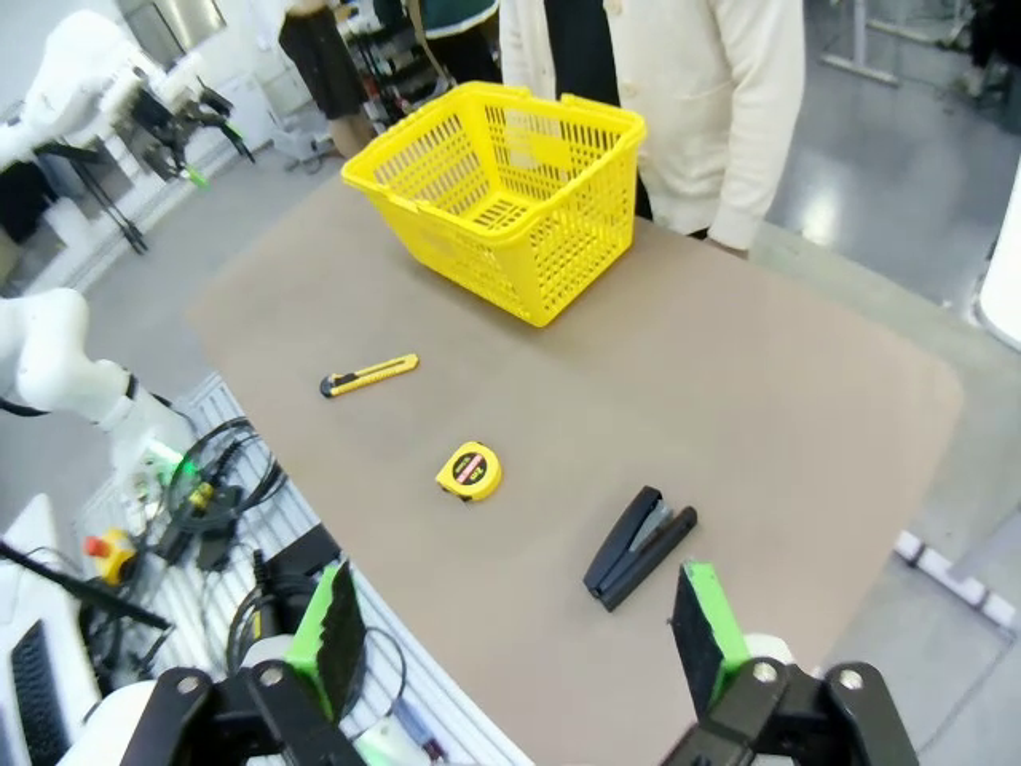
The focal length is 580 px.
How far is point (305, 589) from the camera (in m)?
0.74
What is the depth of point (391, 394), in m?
0.73
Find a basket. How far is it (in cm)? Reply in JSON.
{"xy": [504, 187], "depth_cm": 89.2}
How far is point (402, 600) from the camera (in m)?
0.56
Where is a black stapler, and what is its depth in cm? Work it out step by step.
Location: (650, 527)
Endpoints: (614, 526), (656, 564)
Apparent span = √((656 − 614)² + (564 − 526)²) = 57 px
Physical span ≈ 5.2 cm
Distance from the camera = focal length × physical span / apparent span = 580 × 5.2 / 57 = 52.9 cm
